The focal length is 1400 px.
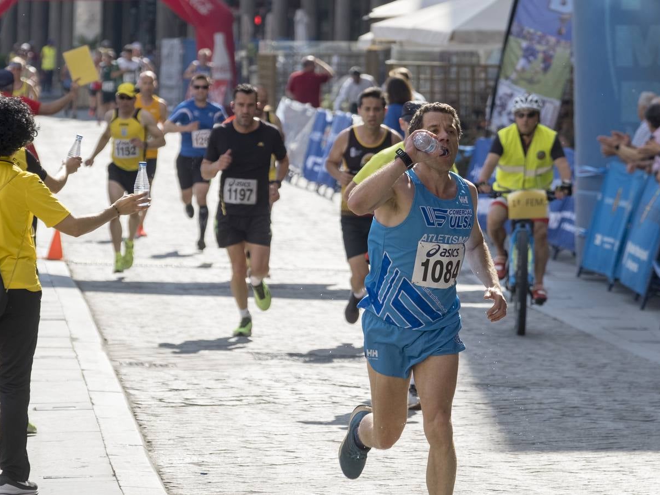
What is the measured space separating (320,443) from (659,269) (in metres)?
5.75

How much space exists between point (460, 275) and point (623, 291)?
5.51ft

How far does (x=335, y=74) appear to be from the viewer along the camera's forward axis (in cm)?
3463

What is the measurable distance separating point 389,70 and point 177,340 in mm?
15663

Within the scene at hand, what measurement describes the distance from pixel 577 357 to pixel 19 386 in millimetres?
5202

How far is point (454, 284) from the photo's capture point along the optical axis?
5.65 metres

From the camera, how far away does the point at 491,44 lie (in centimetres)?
2345

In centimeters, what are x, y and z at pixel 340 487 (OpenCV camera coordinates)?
(5, 108, 634)

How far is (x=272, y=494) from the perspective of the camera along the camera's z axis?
6.16 meters

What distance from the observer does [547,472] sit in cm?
661

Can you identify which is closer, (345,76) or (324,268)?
(324,268)

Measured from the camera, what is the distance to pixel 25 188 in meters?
5.71

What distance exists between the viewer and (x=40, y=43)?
73383 mm

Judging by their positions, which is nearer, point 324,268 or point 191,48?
point 324,268

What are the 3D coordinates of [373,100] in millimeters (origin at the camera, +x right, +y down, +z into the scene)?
(299, -1006, 9607)

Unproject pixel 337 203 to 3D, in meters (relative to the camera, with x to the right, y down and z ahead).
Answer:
(0.11, -0.68, 21.53)

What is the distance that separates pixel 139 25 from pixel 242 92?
58972 millimetres

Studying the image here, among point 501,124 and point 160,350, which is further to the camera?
point 501,124

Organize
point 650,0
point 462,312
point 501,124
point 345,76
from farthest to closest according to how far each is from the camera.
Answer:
point 345,76, point 501,124, point 650,0, point 462,312

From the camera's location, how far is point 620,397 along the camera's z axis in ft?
27.9

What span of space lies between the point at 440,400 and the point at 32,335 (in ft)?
5.60

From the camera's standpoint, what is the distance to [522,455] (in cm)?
695

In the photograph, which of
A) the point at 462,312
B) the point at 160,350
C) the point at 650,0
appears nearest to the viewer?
the point at 160,350
